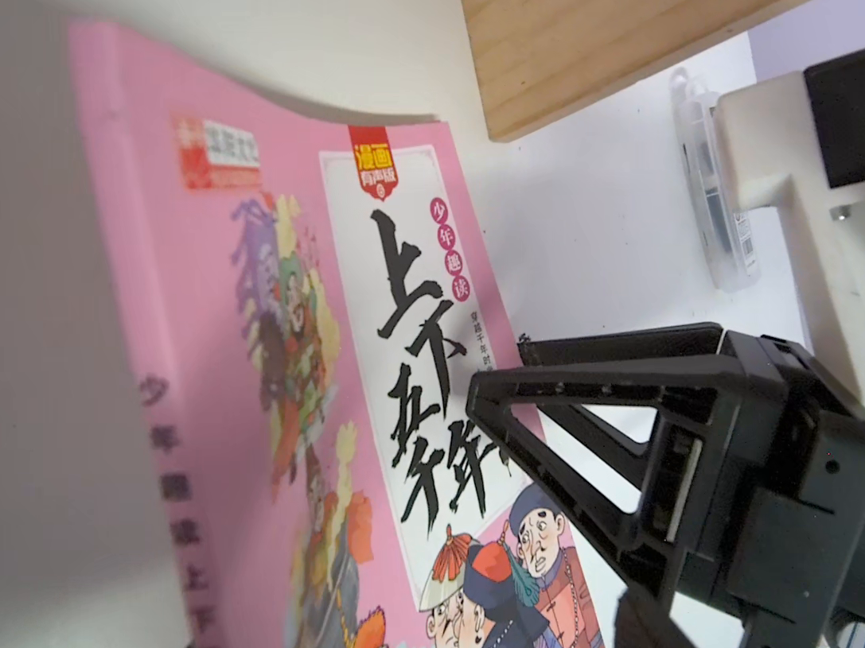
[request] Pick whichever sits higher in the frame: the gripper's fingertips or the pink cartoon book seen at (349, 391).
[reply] the pink cartoon book seen at (349, 391)
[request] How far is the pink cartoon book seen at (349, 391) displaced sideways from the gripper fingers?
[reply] left 27 mm
